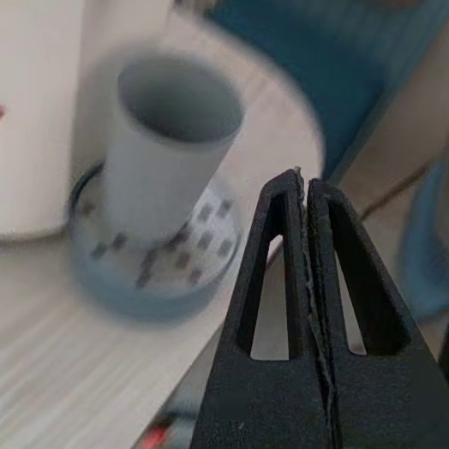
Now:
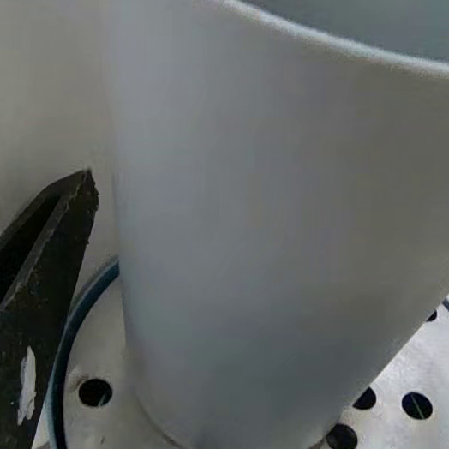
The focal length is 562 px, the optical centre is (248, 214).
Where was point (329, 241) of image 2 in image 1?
[144, 177]
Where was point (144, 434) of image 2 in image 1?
[94, 233]
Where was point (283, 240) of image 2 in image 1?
[135, 175]
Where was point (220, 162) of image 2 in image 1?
[123, 157]
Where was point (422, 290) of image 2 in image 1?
[169, 193]
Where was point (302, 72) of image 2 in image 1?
[136, 148]
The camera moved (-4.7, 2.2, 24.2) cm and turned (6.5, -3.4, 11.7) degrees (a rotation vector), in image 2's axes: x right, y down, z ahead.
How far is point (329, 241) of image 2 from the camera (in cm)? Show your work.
In image 1: (144, 177)
Lens distortion: small
Without the rotation = (144, 177) rotated by (-6.5, 3.4, -11.7) degrees = (179, 259)
Disparity in x = 179 - 329 = -150 px
Pixels from centre = 179 - 248 = -69 px
Depth = (focal length * move right - pixels from centre * move ahead) / disparity = (562 * (-4.7) - (-69) * 24.2) / (-150) = (-2641.4 - (-1669.8)) / (-150) = -971.6 / (-150) = 6.5 cm
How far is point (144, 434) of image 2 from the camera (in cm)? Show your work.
In image 1: (94, 233)
Lens distortion: small
Without the rotation = (94, 233) rotated by (-6.5, 3.4, -11.7) degrees = (141, 324)
Disparity in y = 324 - 434 = -110 px
Pixels from centre = 324 - 214 = 110 px
Depth = (focal length * move down - pixels from centre * move ahead) / disparity = (562 * 2.2 - 110 * 24.2) / (-110) = (1236.4 - 2662) / (-110) = -1425.6 / (-110) = 13.0 cm
